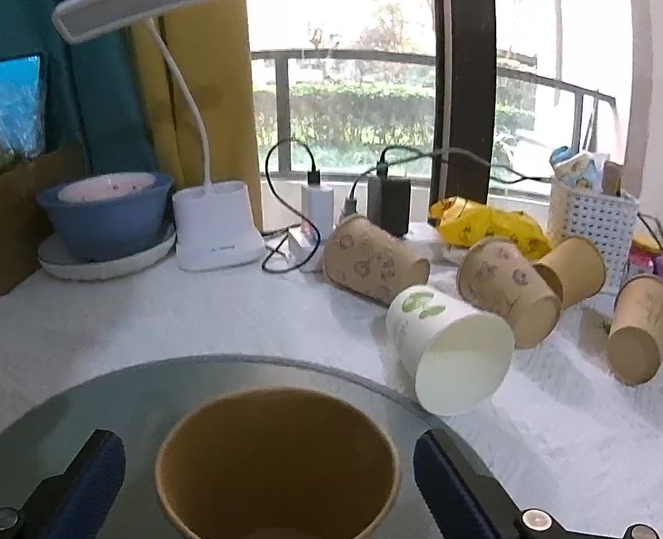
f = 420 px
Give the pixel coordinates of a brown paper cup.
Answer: (279,503)
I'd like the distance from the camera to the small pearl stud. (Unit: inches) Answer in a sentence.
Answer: I can't spot any small pearl stud.
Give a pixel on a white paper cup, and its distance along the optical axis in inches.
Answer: (453,346), 9.3 inches
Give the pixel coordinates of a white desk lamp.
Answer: (216,226)
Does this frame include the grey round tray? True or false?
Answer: true
